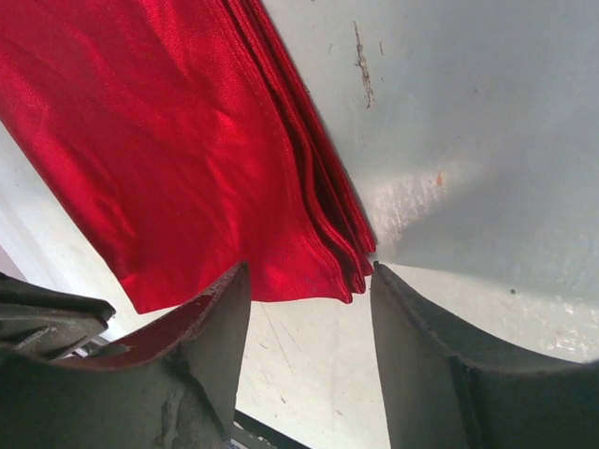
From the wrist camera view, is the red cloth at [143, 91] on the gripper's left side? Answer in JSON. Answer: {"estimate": true}
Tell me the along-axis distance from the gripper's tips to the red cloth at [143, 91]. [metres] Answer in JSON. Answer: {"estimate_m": 0.08}
